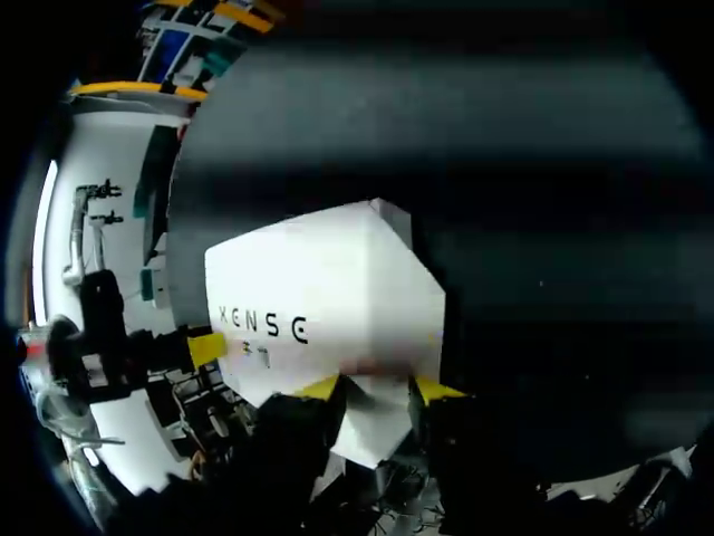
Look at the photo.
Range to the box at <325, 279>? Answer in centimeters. 11.4 cm.
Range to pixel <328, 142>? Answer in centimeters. 15.6 cm.
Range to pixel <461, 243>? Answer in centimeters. 11.8 cm.
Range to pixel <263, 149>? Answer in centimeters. 20.0 cm.
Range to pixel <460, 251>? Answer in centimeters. 11.9 cm.
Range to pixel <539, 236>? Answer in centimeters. 9.6 cm.
